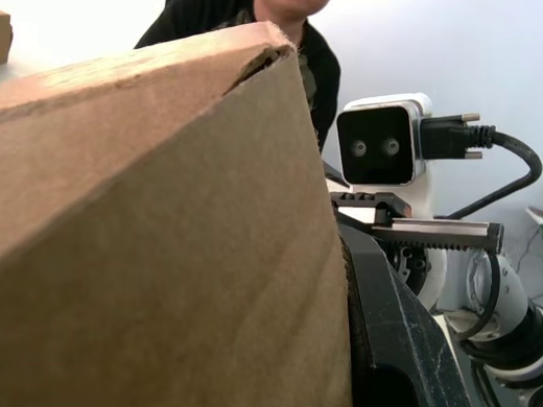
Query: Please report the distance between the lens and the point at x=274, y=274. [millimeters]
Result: 60 mm
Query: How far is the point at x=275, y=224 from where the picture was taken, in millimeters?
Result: 62 mm
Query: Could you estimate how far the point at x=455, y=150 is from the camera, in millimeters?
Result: 194 mm
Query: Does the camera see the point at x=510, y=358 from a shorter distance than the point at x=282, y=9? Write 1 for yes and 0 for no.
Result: 1
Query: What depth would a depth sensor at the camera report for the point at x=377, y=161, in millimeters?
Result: 204 mm
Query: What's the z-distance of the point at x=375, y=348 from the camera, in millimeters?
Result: 60 mm
